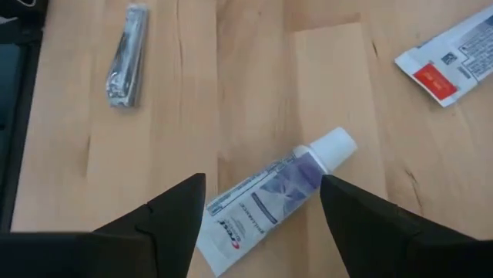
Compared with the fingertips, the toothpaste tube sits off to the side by 0.1 inches right.
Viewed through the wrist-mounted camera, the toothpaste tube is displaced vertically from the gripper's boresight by 0.6 inches down.
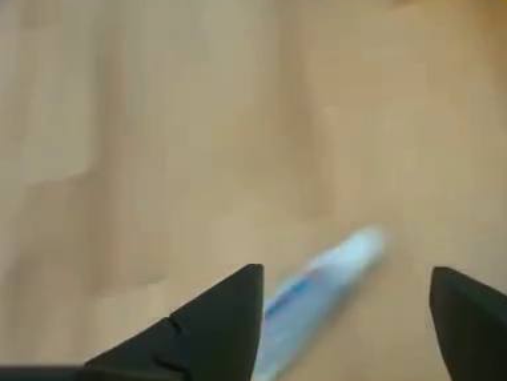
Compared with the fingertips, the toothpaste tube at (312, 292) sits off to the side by 0.5 inches left.
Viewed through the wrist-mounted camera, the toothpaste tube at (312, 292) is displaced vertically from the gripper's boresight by 2.0 inches down.
